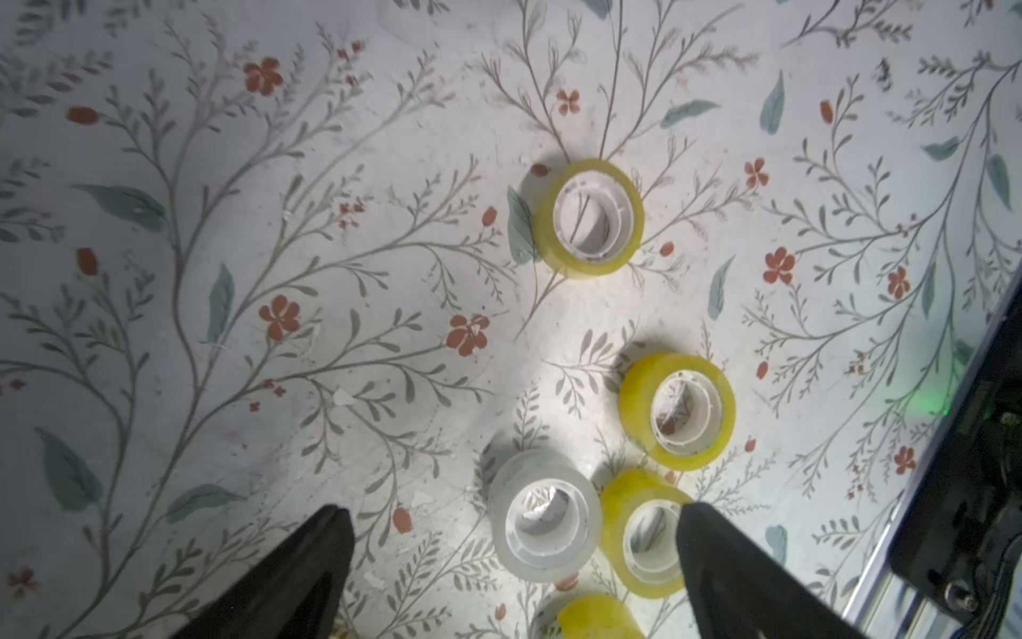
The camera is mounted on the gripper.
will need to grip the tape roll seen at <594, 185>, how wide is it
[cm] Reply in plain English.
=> roughly 4.4 centimetres
